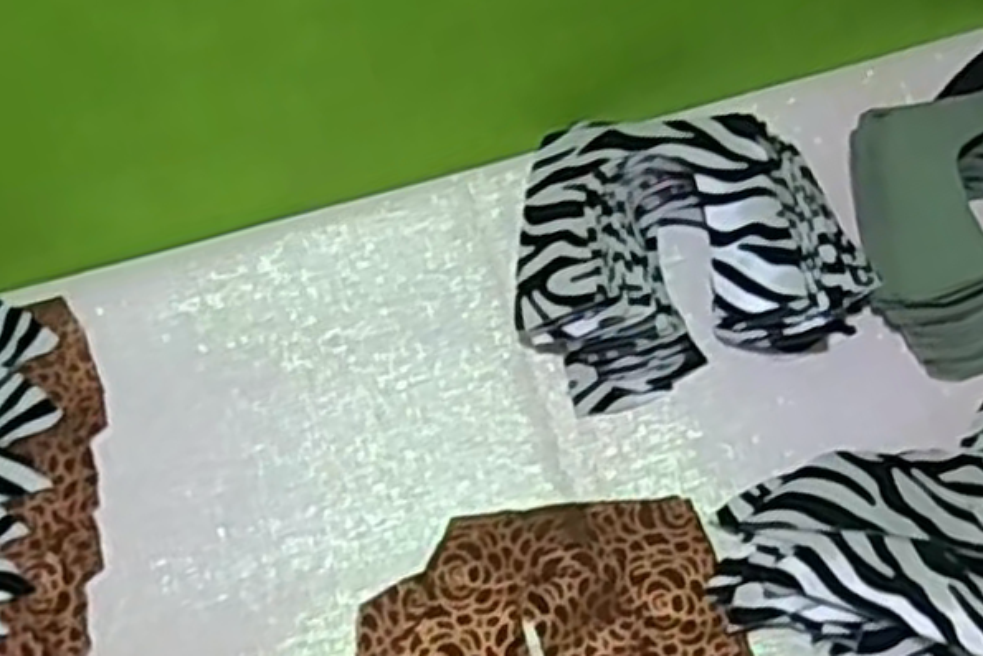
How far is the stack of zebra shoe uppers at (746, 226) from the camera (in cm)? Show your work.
Edges: (515, 276), (875, 276)
Actual size: about 19.5 cm
Apparent size = 875 - 515 = 360 px
Focal length: about 1170 px
Depth = focal length * actual size / apparent size = 1170 * 19.5 / 360 = 63.4 cm
